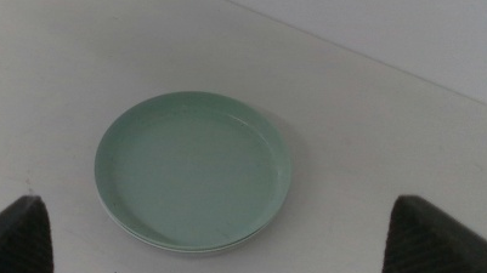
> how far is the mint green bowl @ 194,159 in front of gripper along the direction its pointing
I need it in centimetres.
Looks like 39.5 centimetres.
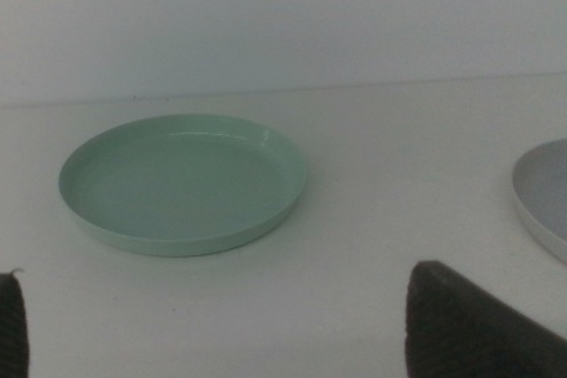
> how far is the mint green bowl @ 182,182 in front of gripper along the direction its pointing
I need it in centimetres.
Looks like 34.3 centimetres.
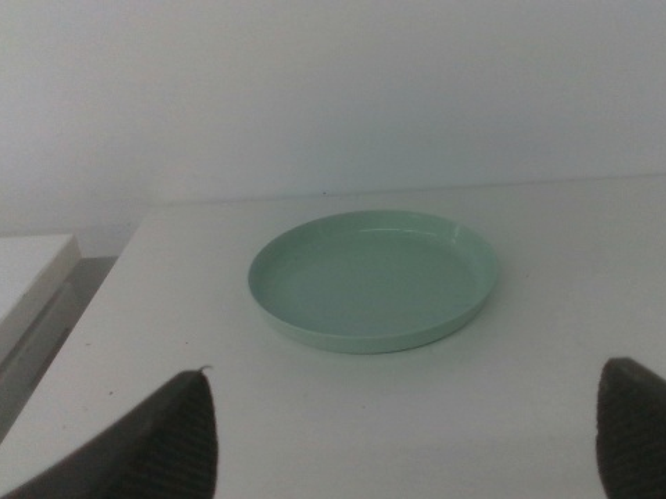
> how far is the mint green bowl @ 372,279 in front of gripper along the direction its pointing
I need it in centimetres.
Looks like 34.3 centimetres.
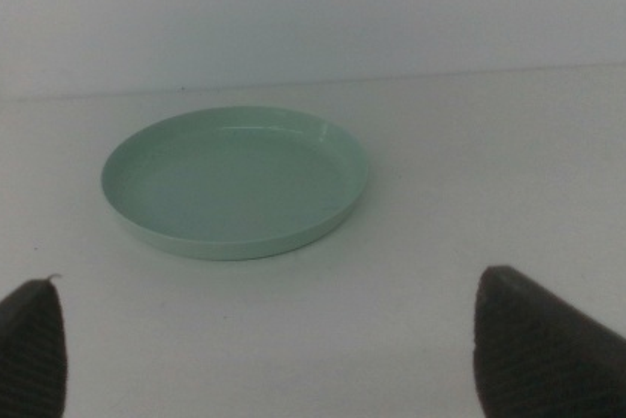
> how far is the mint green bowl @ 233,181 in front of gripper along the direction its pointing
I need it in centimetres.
Looks like 34.2 centimetres.
